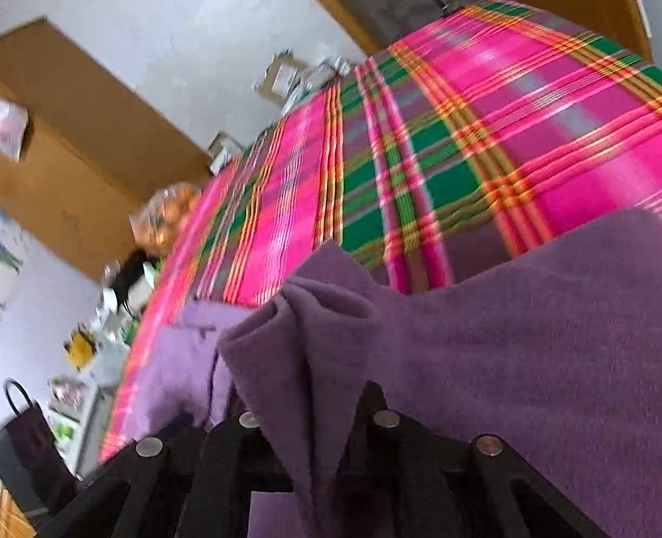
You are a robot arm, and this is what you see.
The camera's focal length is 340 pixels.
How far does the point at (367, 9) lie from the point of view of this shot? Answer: 1232mm.
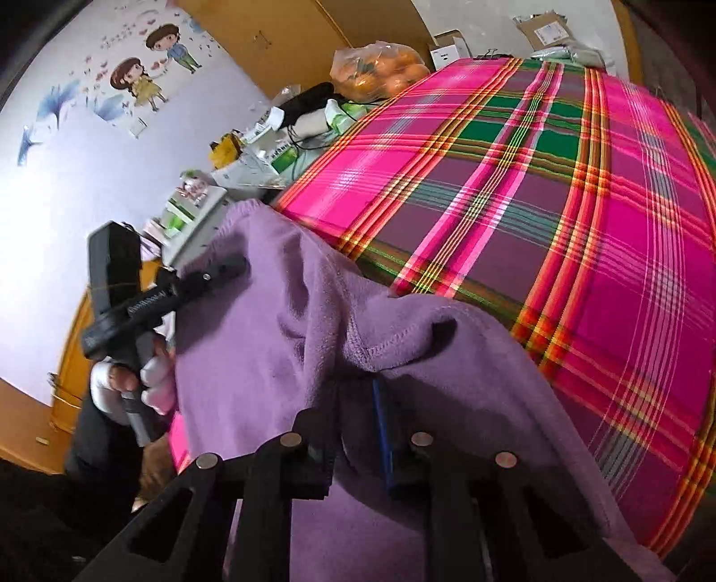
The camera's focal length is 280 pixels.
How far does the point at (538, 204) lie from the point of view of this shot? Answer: 137mm.
